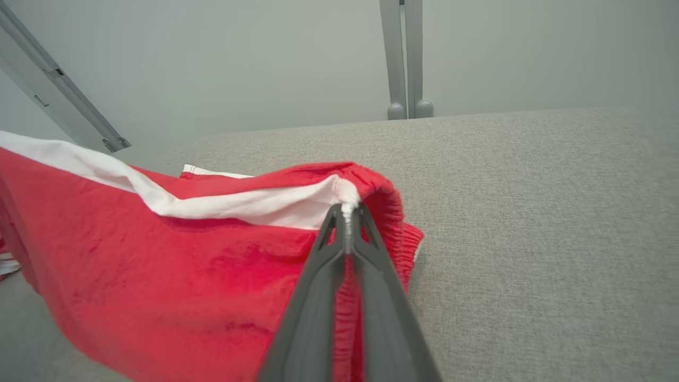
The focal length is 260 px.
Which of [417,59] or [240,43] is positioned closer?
[417,59]

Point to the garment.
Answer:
(175,265)

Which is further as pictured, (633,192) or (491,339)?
(633,192)

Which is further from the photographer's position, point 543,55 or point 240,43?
point 240,43

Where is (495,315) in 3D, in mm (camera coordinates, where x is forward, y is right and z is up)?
(156, 95, -76)

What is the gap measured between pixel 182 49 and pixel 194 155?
0.42 m

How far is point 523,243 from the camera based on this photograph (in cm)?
18.3

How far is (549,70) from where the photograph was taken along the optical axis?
50.1cm

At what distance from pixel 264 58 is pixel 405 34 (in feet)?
1.06

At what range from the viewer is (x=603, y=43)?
17.51 inches

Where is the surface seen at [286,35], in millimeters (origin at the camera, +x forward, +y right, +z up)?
(565, -115, 337)

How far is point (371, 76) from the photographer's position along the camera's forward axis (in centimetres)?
59.0

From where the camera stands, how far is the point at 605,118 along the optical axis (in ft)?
0.88

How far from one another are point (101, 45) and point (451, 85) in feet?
3.00

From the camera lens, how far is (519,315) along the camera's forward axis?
0.15 meters

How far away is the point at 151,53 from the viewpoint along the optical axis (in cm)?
66.3

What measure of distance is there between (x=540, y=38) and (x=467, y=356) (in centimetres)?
57.8

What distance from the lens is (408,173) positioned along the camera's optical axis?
0.26 metres
